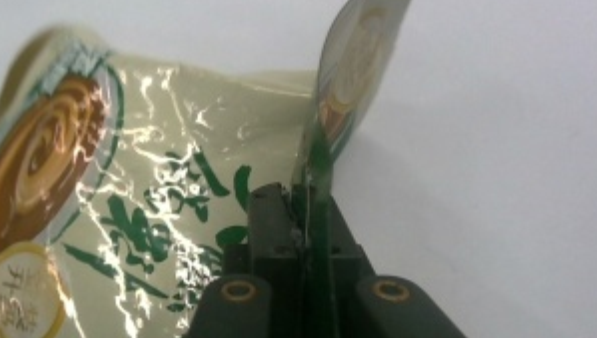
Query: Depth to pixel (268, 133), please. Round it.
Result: About 6 in
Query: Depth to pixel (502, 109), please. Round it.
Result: About 6 in
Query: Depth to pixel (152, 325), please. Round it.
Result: About 4 in
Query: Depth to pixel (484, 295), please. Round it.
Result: About 5 in
